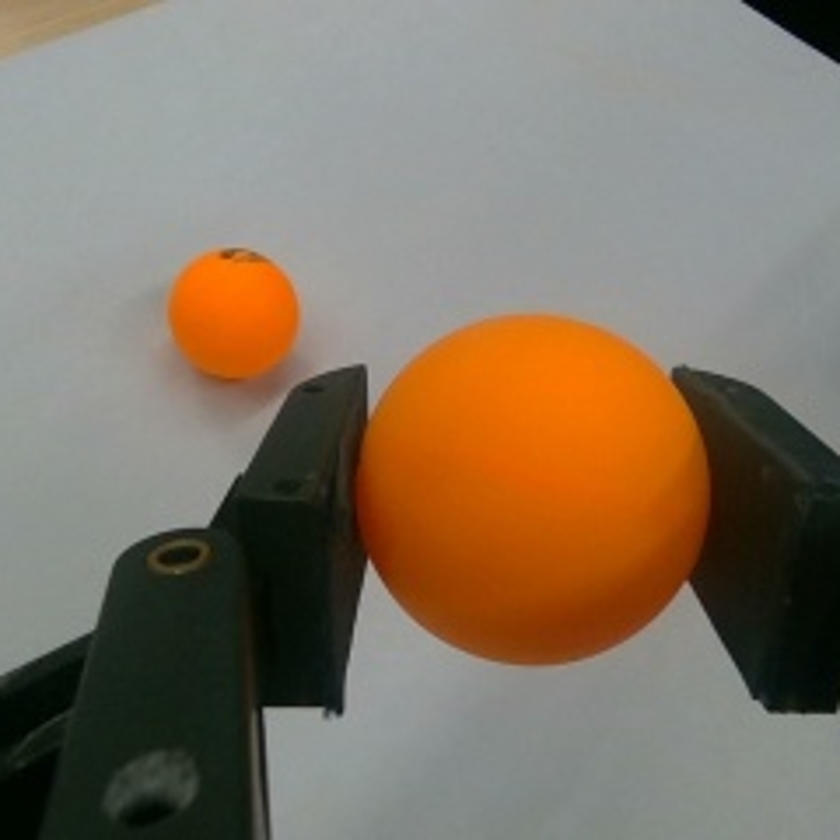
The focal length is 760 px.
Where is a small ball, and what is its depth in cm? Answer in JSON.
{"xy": [232, 313], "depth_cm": 22.4}
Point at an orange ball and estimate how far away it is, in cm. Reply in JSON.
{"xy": [533, 484], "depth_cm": 7.8}
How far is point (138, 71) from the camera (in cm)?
31.2
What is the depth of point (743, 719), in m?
0.231
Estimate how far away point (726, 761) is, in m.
0.223
